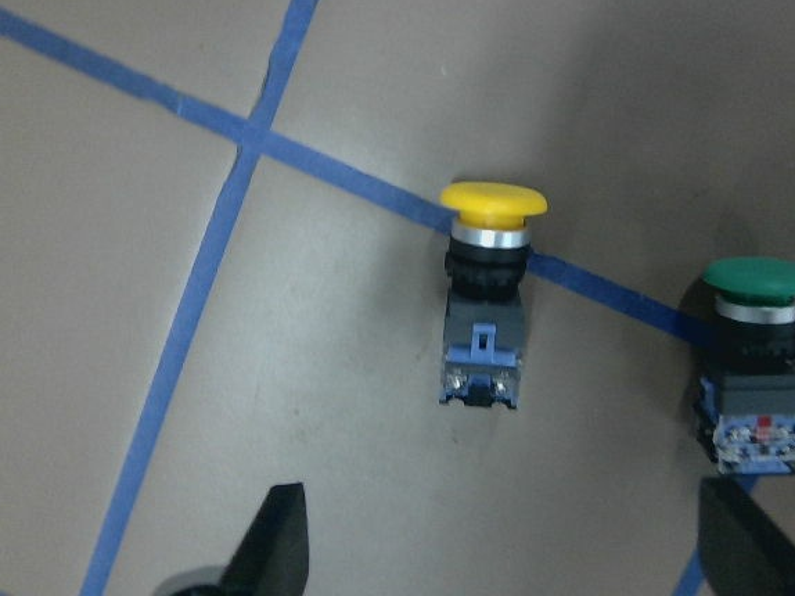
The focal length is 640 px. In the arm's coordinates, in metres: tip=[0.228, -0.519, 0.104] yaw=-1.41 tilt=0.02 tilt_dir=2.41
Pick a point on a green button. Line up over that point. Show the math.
Green button: pixel (749, 280)
Where the gripper would land: (485, 396)
Offset right in the picture: about 0.094 m
Offset up in the picture: about 0.042 m
Picture right, in the arm's axes = (cos(yaw), sin(yaw)) = (cos(-1.41), sin(-1.41)) = (0.160, -0.987)
Picture up, in the arm's axes = (-sin(yaw), cos(yaw)) = (0.987, 0.160)
Move = offset right * picture right + offset up * picture up = 0.094 * (0.160, -0.987) + 0.042 * (0.987, 0.160) = (0.056, -0.086) m
Target = tip + move = (0.228, -0.519) + (0.056, -0.086) = (0.284, -0.605) m
Distance to move = sqrt(0.056^2 + (-0.086)^2) = 0.103 m
Lined up already (within 0.02 m)? 0.103 >= 0.02, so no
